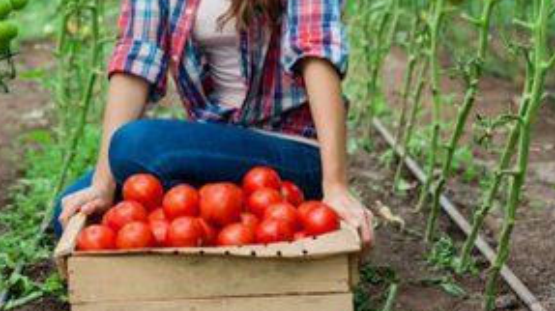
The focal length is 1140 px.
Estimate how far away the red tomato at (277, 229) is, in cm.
215.2
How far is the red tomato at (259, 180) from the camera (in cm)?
237.9
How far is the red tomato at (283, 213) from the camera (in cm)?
219.3
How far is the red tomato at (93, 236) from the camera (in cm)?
215.6
